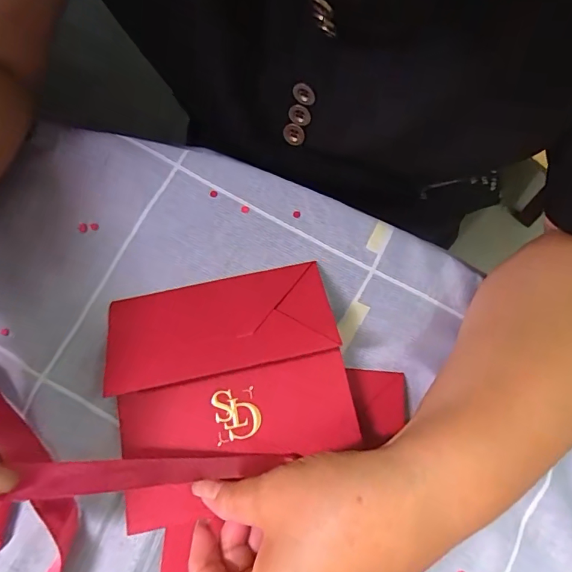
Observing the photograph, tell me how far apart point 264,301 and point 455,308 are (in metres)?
0.128

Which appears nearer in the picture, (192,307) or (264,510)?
(264,510)

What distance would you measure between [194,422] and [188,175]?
0.549 feet

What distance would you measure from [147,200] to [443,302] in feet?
0.705

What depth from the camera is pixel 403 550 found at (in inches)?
6.77

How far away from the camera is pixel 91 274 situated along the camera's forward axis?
287mm

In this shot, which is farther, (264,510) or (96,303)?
(96,303)

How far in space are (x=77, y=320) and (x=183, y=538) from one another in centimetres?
15.0

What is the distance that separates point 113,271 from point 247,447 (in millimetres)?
146

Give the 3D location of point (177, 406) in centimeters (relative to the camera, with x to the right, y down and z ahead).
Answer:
(-6.5, 7.2, 25.4)

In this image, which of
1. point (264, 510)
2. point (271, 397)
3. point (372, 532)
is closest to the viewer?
point (372, 532)

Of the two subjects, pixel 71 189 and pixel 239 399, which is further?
pixel 71 189

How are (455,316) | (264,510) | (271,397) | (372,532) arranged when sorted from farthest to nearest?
(455,316) > (271,397) > (264,510) > (372,532)

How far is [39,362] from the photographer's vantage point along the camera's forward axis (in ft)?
0.896

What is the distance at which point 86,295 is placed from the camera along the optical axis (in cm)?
28.4

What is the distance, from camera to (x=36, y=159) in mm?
298

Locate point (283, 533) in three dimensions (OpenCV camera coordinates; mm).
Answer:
(-1, 103, 177)

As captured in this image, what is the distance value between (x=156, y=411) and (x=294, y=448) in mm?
85

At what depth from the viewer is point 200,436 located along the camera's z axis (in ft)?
0.824

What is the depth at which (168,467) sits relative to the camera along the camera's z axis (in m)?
0.218

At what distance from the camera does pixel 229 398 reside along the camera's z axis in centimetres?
25.7

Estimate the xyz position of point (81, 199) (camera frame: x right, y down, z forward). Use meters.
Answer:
(-0.143, -0.060, 0.297)

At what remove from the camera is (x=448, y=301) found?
285 millimetres
